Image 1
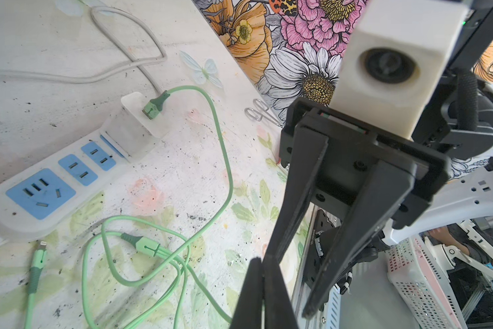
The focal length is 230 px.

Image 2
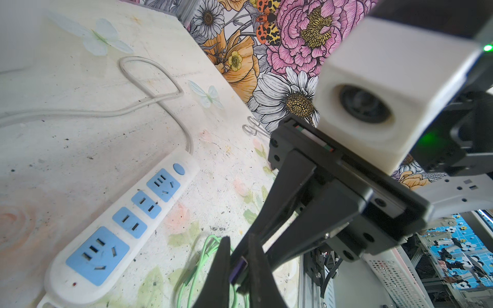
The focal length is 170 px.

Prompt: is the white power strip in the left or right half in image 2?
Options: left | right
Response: left

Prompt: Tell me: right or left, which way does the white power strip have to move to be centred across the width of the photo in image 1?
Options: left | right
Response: right

